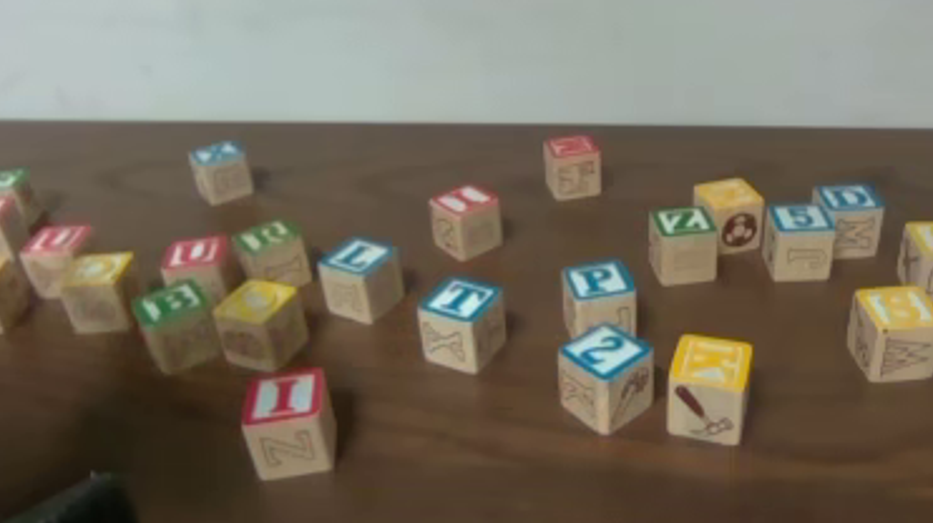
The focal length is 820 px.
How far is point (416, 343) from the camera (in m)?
0.403
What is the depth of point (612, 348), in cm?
34.1
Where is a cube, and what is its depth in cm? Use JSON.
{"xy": [607, 360], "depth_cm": 33.5}
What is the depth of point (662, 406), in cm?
35.5
